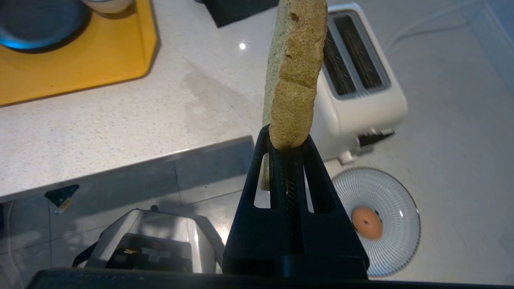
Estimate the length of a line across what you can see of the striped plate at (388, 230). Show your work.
True size: about 18.0 cm
Endpoints: (364, 166), (403, 268)
Apparent size = sqrt((403 - 364)^2 + (268 - 166)^2) = 109 px
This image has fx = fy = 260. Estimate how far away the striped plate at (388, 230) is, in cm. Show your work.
Distance = focal length * true size / apparent size = 260 * 18.0 / 109 = 42.9 cm
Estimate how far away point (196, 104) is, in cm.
52.0
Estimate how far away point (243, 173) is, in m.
1.325
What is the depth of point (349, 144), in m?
0.399
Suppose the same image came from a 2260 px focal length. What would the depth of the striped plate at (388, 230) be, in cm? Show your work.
Distance = focal length * true size / apparent size = 2260 * 18.0 / 109 = 373.2 cm
